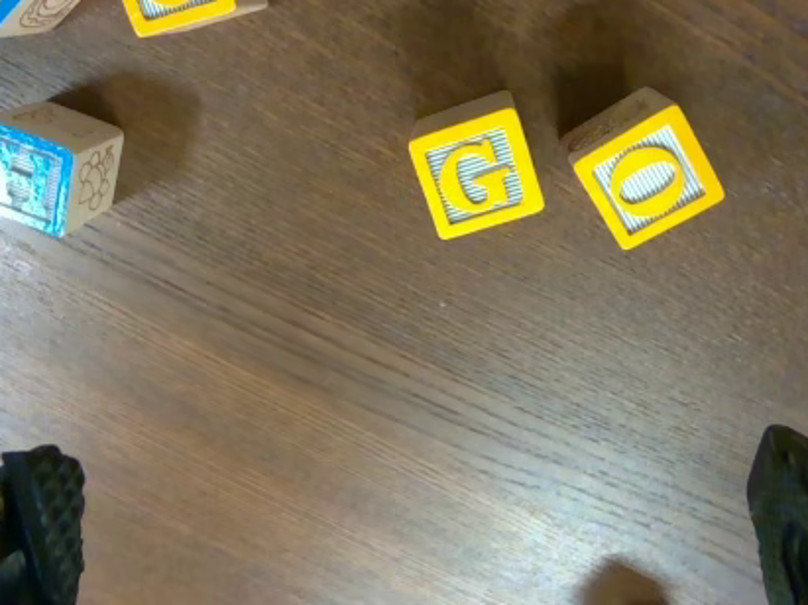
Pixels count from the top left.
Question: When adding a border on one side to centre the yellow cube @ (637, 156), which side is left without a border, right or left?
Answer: left

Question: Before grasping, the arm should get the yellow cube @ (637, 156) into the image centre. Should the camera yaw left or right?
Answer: right

